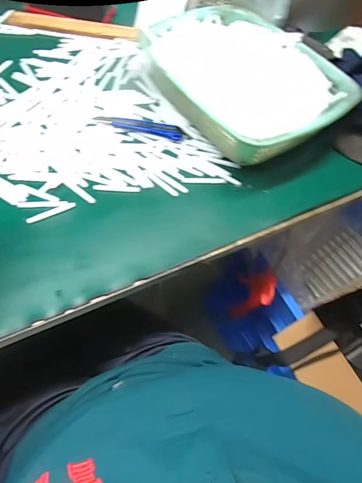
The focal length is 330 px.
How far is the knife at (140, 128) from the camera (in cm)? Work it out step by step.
Opposite edges: (94, 118), (184, 137)
Real size across the line of sight ≈ 13.9 cm
Size in the image = √((184 − 94)² + (137 − 118)²) = 92 px
Depth = focal length × real size / size in the image = 330 × 13.9 / 92 = 49.9 cm
